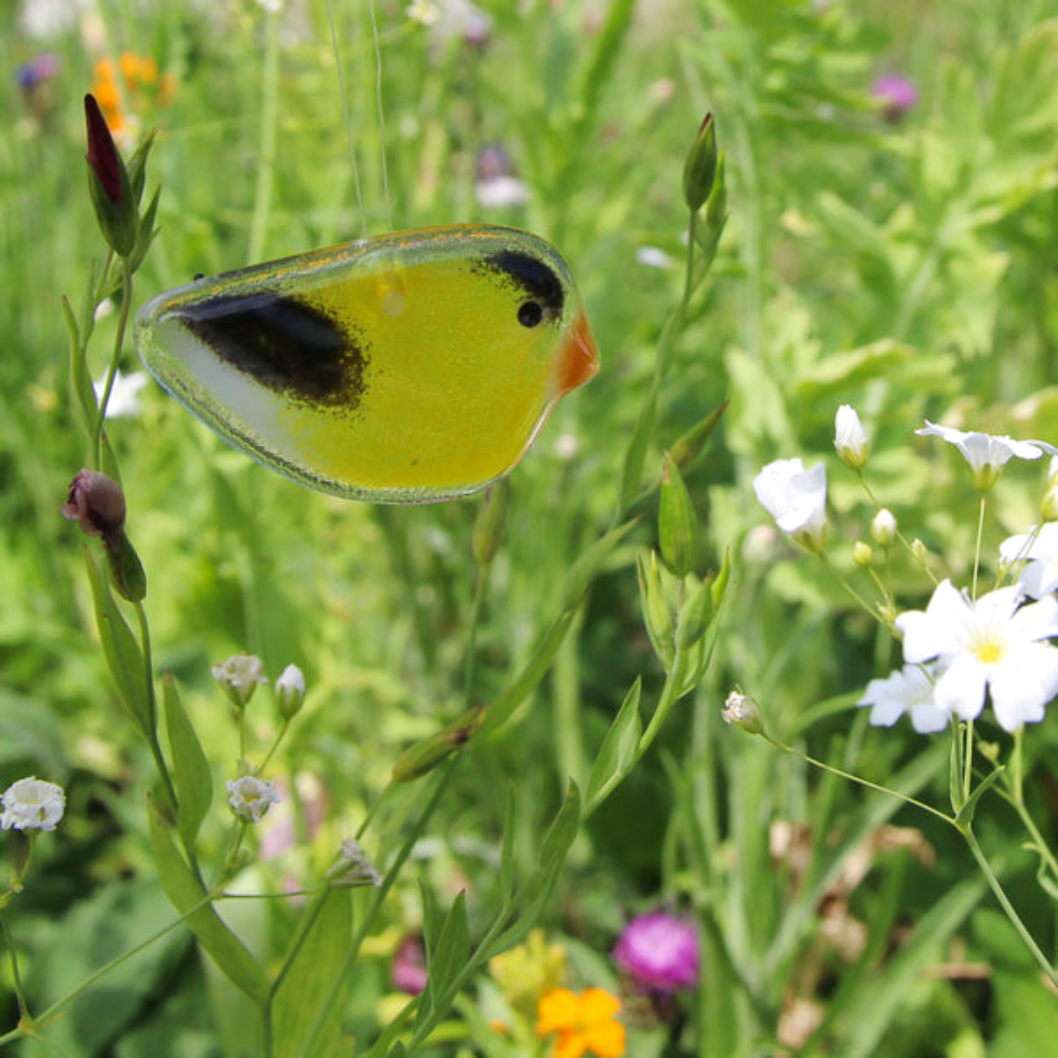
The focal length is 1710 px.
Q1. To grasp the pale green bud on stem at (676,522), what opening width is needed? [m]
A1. 0.005 metres

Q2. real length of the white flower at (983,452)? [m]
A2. 0.017 metres

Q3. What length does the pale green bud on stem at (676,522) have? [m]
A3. 0.016 metres

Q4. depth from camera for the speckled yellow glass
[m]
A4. 0.225 metres

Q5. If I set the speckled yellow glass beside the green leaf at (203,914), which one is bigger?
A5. the speckled yellow glass

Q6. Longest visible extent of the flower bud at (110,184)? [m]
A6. 0.021 metres

